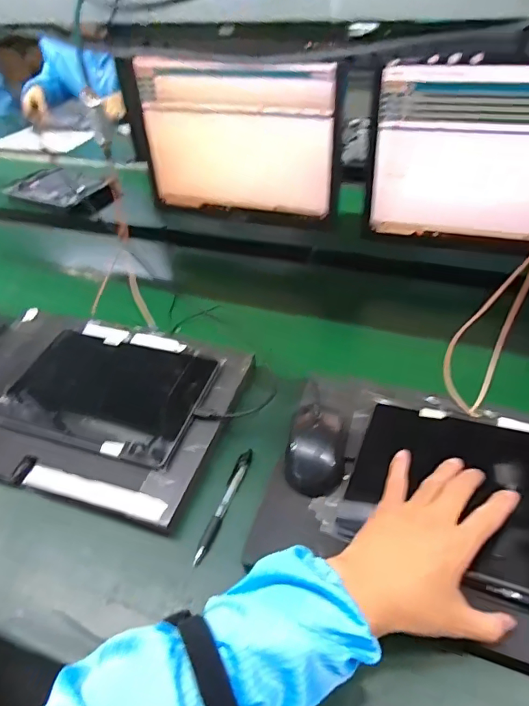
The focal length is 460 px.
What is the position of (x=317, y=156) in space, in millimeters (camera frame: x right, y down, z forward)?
(87, -321, 759)

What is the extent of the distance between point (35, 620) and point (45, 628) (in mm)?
13

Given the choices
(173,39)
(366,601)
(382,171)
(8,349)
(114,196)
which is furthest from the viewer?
(114,196)

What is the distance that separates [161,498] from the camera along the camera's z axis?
0.502 meters

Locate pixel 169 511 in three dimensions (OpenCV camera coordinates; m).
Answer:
(-0.100, 0.167, 0.488)

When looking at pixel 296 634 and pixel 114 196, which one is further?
pixel 114 196

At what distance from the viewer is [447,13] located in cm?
34.3

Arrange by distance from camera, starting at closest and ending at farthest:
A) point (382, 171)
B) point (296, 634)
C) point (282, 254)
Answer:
1. point (296, 634)
2. point (382, 171)
3. point (282, 254)

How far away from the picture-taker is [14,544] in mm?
499

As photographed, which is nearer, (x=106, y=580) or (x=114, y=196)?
(x=106, y=580)

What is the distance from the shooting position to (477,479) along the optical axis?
0.431 meters

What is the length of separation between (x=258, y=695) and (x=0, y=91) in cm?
241.8

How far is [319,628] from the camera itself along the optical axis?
1.041 ft

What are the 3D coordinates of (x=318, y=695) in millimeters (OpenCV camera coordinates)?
(36, 230, 310)

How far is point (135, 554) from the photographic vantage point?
47.9cm

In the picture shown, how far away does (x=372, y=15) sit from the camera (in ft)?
1.157

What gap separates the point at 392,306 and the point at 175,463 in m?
0.533

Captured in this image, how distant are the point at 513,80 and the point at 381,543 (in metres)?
0.591

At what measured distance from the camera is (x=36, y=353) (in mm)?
661

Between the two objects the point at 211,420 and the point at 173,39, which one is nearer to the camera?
the point at 173,39

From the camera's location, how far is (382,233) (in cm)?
78.7

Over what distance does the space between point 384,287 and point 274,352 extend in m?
0.241

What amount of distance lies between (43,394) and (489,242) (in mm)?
680
